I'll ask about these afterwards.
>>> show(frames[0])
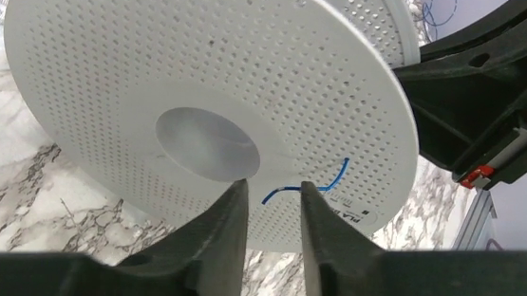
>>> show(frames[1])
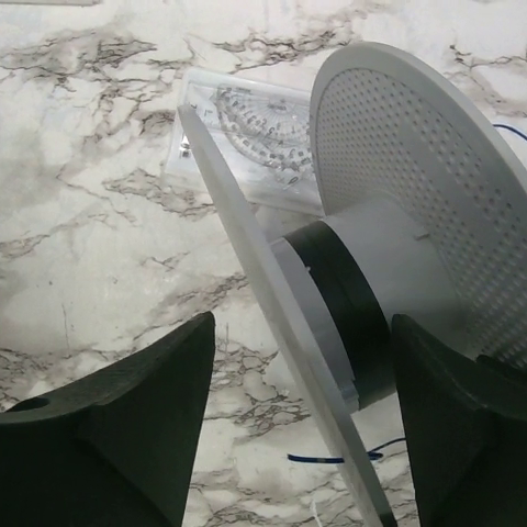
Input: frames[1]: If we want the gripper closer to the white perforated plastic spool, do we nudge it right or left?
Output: Right.
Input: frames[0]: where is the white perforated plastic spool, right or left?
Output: Left.
